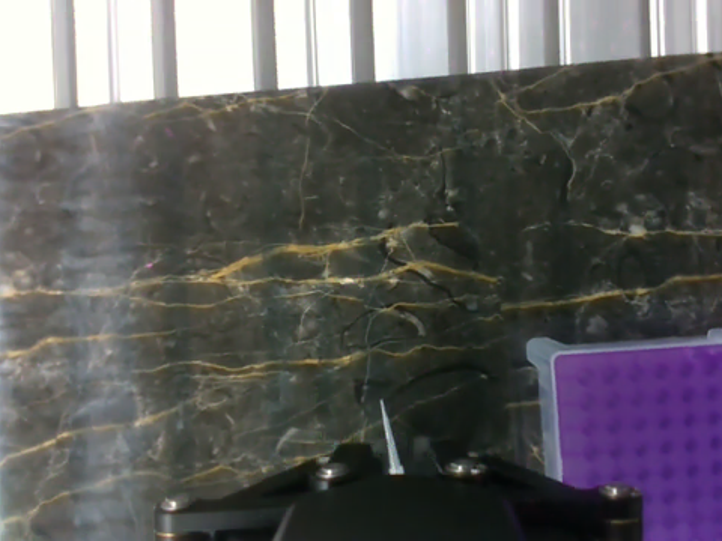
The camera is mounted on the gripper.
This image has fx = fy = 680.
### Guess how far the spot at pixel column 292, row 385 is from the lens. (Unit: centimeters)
Somewhere near 27.8 centimeters.

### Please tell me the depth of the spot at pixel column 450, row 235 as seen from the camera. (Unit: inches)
About 10.8 inches.

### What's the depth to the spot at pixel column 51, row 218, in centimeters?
I'd estimate 27.9 centimeters.

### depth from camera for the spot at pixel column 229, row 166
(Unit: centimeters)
The camera is 27.7 centimeters from the spot at pixel column 229, row 166.

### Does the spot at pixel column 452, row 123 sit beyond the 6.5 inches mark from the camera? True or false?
true

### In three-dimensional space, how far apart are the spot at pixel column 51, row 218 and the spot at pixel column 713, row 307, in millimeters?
About 270 millimeters.

